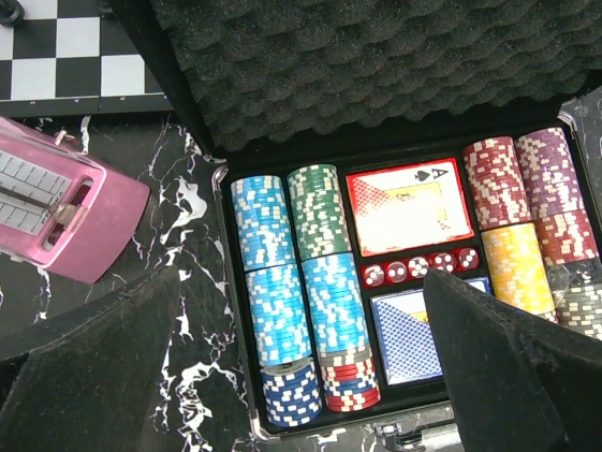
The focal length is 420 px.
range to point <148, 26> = 165 mm
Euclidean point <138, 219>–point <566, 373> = 332 mm
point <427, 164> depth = 336 mm
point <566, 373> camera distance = 70 mm
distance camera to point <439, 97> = 302 mm
